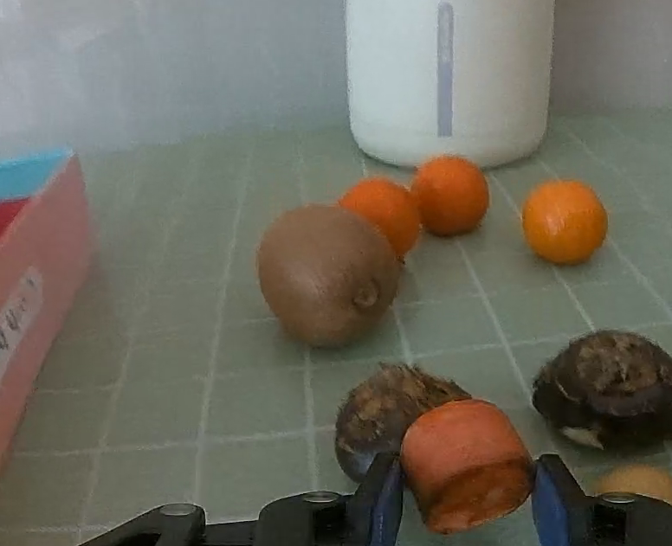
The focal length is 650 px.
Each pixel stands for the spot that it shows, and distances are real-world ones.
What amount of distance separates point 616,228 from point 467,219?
3.15 inches

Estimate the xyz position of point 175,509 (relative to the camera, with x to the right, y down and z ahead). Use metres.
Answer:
(-0.028, 0.038, 0.100)

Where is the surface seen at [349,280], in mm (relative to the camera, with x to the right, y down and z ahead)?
(5, 3, 226)

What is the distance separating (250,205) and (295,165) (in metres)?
0.062

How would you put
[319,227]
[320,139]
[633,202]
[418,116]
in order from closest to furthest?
[319,227]
[633,202]
[418,116]
[320,139]

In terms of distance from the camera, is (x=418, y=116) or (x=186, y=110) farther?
(x=186, y=110)

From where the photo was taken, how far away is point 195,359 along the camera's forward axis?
0.250m

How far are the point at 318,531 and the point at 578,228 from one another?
212 mm

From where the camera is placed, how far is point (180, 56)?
474mm

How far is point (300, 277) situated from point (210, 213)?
15.7 centimetres

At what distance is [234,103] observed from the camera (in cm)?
49.3

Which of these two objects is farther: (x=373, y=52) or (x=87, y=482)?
(x=373, y=52)

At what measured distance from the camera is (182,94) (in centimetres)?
48.9

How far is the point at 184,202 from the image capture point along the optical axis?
388 mm

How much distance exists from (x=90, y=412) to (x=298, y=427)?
82 millimetres

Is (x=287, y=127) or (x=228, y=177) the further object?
(x=287, y=127)

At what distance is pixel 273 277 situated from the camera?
0.238 m

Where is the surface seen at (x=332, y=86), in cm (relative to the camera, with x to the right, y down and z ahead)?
(-0.7, -14.3, 48.7)

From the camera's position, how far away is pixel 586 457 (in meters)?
0.184

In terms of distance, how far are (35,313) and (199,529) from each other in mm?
186

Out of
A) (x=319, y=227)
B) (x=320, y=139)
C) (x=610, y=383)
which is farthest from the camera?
(x=320, y=139)

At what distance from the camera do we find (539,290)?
0.269m

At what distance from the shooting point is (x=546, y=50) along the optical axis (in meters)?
0.371
